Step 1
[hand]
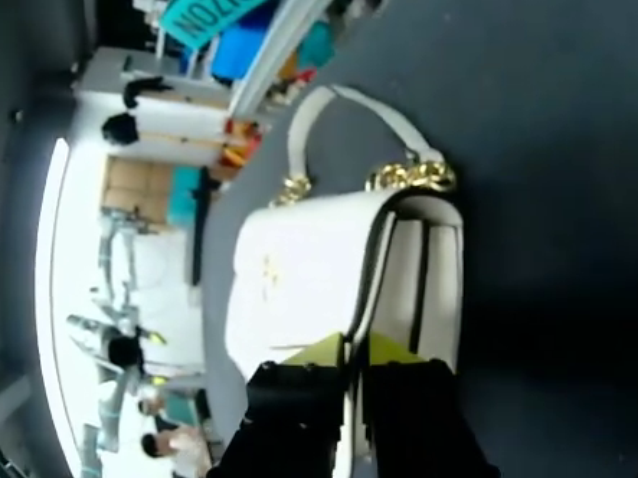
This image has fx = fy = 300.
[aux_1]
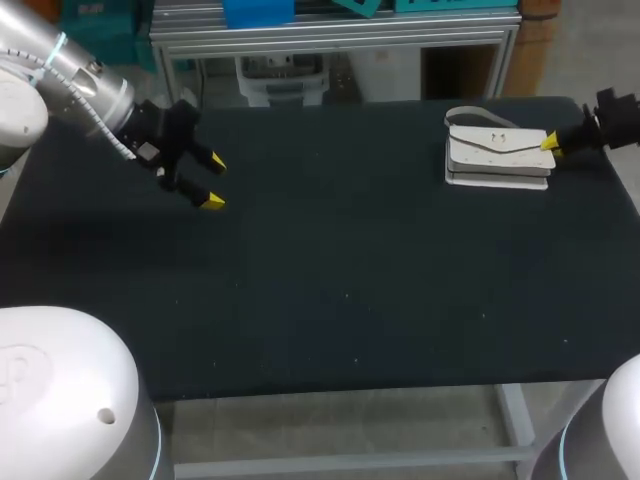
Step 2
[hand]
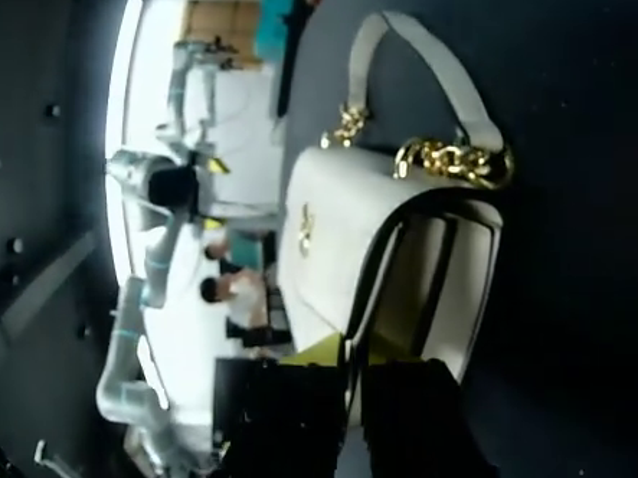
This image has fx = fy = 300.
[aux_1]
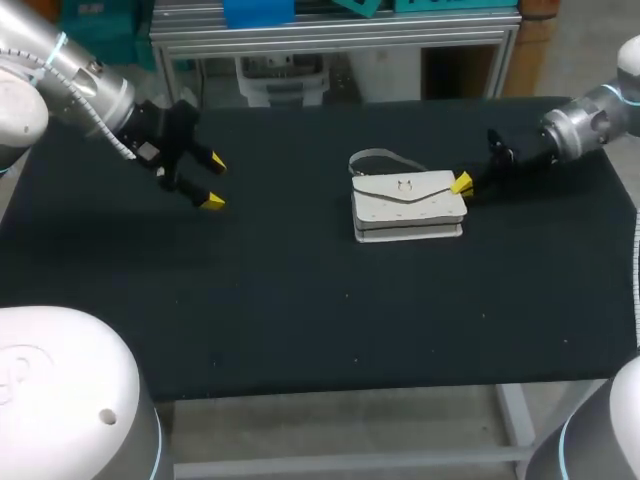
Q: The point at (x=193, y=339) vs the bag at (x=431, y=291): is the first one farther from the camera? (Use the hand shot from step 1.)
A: yep
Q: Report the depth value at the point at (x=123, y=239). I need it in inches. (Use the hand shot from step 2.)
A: It's about 123.1 inches away.
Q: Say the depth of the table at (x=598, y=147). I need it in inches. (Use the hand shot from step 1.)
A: It's roughly 2.7 inches from the lens.
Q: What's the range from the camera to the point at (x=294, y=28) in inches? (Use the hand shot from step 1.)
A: About 23.7 inches.
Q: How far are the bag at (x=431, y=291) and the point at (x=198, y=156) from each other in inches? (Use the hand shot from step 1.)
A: ~150.1 inches
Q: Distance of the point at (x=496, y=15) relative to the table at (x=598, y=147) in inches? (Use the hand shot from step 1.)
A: Looks like 3.5 inches.
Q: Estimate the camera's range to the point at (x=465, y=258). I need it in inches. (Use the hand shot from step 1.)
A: I'd say 4.8 inches.
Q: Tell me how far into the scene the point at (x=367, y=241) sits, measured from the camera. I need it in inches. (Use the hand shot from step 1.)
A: About 4.5 inches.
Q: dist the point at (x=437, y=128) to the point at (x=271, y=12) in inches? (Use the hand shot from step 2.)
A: roughly 60.0 inches
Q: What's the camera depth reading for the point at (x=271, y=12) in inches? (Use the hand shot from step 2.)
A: Looks like 47.1 inches.
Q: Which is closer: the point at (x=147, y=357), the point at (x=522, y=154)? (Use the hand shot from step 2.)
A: The nearer one is the point at (x=522, y=154).
